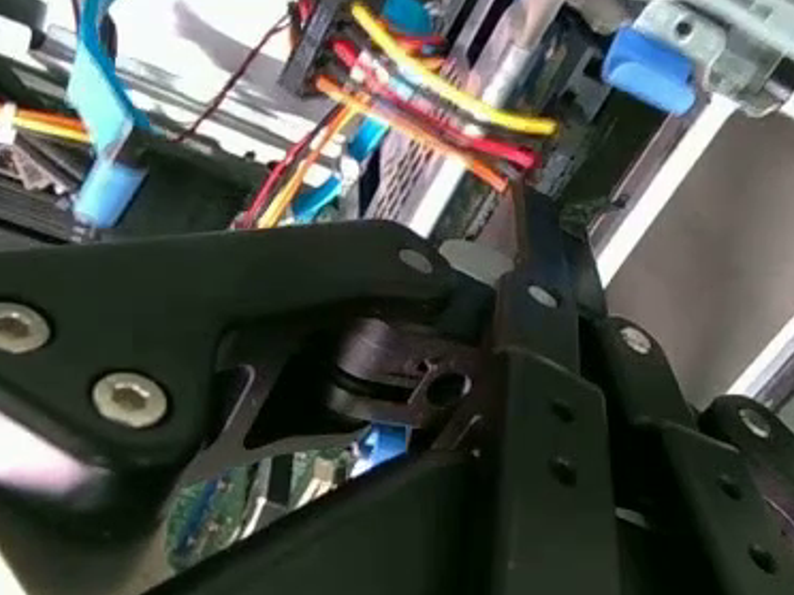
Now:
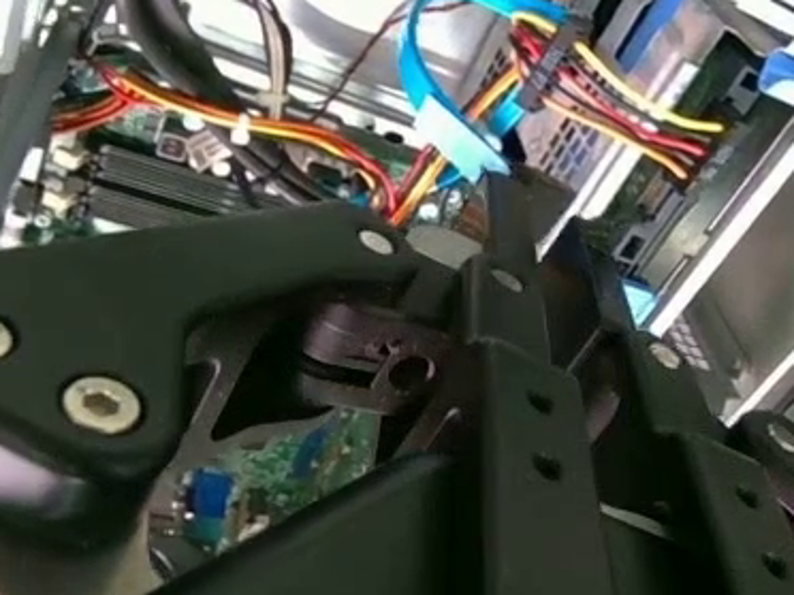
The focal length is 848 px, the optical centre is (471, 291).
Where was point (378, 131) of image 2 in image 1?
[261, 158]
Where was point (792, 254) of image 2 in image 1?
[712, 318]
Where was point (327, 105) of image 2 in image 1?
[198, 125]
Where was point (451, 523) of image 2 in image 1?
on the gripper
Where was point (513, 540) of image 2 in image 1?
on the gripper
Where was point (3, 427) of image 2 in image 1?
on the gripper
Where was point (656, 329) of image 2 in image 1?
hidden
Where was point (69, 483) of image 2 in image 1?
on the gripper
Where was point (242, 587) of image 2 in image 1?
on the gripper
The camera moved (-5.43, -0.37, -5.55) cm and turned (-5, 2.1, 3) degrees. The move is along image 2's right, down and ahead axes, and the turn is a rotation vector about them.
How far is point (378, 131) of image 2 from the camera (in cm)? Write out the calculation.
Match in image 1: (261, 158)
Lens distortion: small
Without the rotation = (261, 158) rotated by (5, -2.1, -3) degrees = (215, 92)
Parallax in x = 215 - 378 = -163 px
Pixels from centre = 215 - 471 = -256 px
Depth = (focal length * move right - pixels from centre * move ahead) / parallax = (848 * (-5.43) - (-256) * (-5.55)) / (-163) = (-4604.64 - 1420.8) / (-163) = -6025.44 / (-163) = 37.0 cm
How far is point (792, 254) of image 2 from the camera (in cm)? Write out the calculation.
Match in image 1: (712, 318)
Lens distortion: small
Without the rotation = (712, 318) rotated by (5, -2.1, -3) degrees = (678, 232)
Parallax in x = 678 - 792 = -114 px
Pixels from centre = 678 - 471 = 207 px
Depth = (focal length * move right - pixels from centre * move ahead) / parallax = (848 * (-5.43) - 207 * (-5.55)) / (-114) = (-4604.64 - (-1148.85)) / (-114) = -3455.79 / (-114) = 30.3 cm
